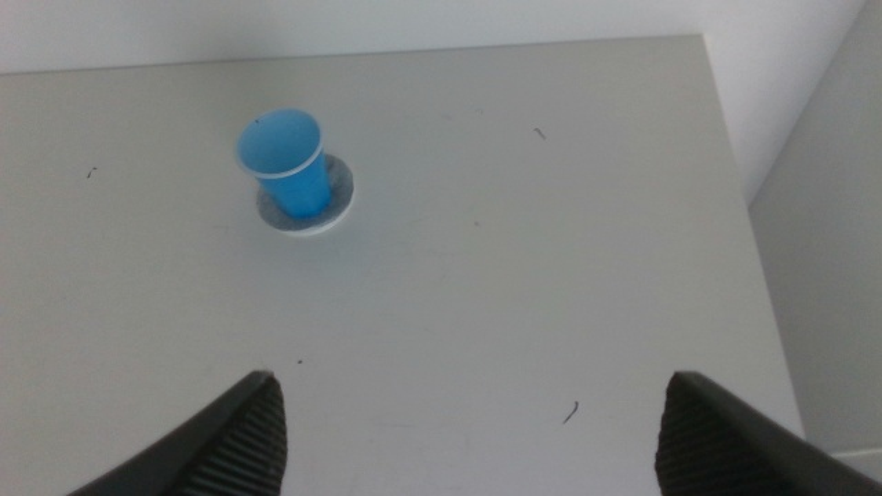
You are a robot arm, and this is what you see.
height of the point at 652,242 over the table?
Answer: roughly 0.0 centimetres
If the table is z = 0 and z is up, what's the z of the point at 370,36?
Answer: roughly 2.6 centimetres
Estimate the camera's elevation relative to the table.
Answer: roughly 45.0 centimetres
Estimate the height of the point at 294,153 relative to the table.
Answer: roughly 7.1 centimetres
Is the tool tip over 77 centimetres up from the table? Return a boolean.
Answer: false
